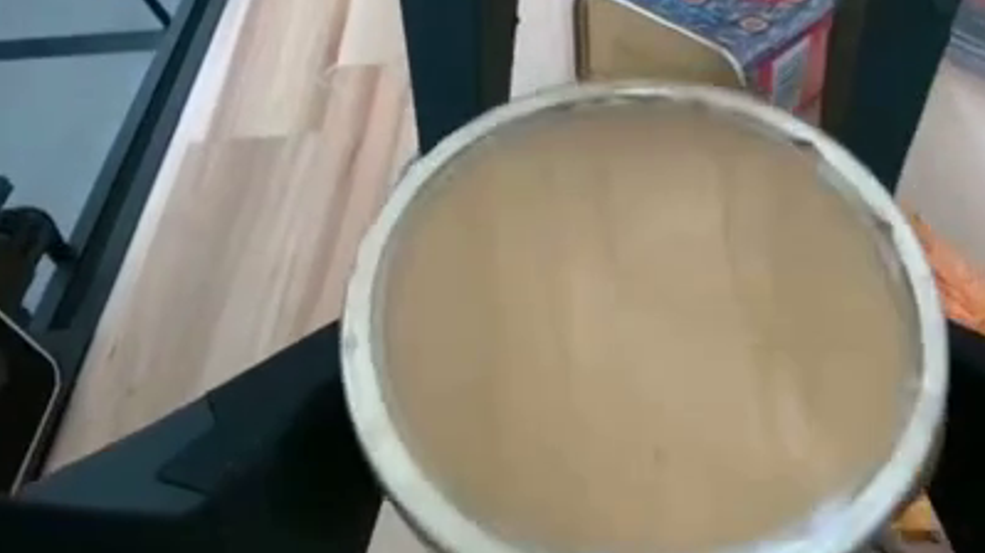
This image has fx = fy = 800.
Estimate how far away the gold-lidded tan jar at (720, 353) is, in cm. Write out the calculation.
Actual size: about 5.5 cm
Edges: (341, 353), (946, 353)
Apparent size = 946 - 341 = 605 px
Depth = focal length * actual size / apparent size = 800 * 5.5 / 605 = 7.3 cm
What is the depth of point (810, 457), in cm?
6.9
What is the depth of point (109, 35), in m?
1.58
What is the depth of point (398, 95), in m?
0.29
